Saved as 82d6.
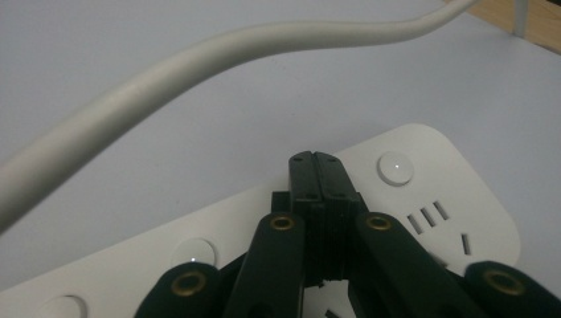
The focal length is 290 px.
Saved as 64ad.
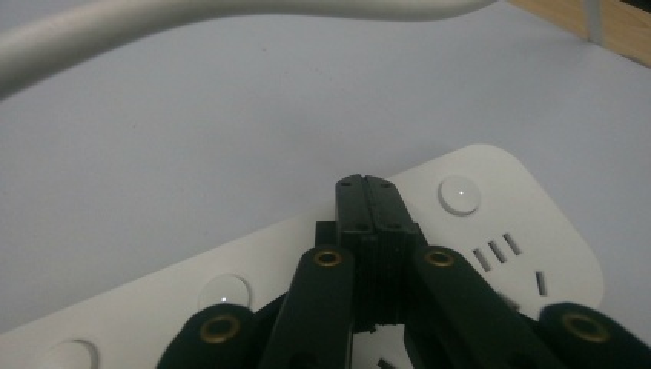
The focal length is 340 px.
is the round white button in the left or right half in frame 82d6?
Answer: Right
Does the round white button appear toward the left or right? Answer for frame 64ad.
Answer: Right
